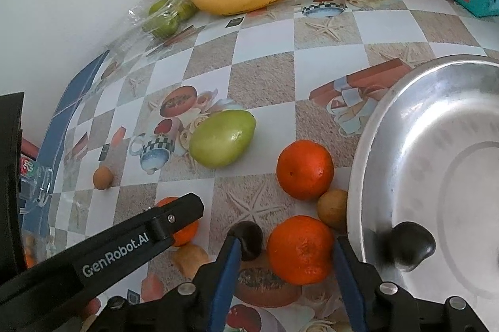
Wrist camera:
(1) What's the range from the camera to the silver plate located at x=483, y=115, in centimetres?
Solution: 14.0 centimetres
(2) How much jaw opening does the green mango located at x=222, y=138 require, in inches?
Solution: 2.1 inches
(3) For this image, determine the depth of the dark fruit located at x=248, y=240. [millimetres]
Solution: 146 millimetres
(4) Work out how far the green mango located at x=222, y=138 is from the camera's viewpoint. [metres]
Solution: 0.164 metres
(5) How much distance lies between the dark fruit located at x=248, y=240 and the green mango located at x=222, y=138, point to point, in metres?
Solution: 0.072 metres
